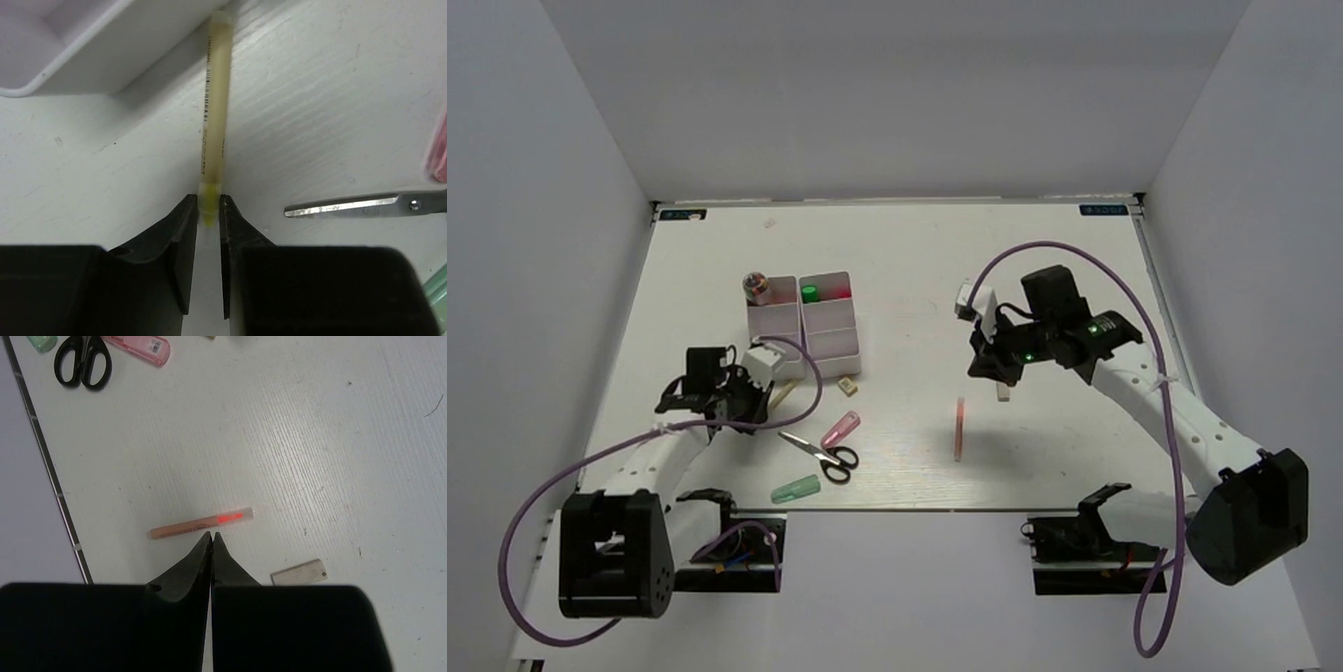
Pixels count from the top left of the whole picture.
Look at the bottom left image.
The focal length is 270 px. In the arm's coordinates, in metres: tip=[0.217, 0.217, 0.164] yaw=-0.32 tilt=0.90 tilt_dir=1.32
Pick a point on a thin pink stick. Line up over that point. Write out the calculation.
Thin pink stick: at (200, 524)
Where the gripper would land: (228, 524)
Offset right in the image ≈ -0.032 m
Offset up in the image ≈ 0.000 m
Image right, in the arm's axes = (cos(yaw), sin(yaw)) = (cos(-0.32), sin(-0.32)) = (0.949, -0.315)
Image up, in the arm's axes = (-sin(yaw), cos(yaw)) = (0.315, 0.949)
Move = offset right × image right + offset up × image up = -0.032 × (0.949, -0.315) + 0.000 × (0.315, 0.949) = (-0.030, 0.010) m
Target = tip + move = (0.217, 0.217) + (-0.030, 0.010) = (0.187, 0.227) m
Length of the move = √((-0.030)² + 0.010²) = 0.032 m
Lined up already (within 0.02 m)? 0.032 ≥ 0.02, so no
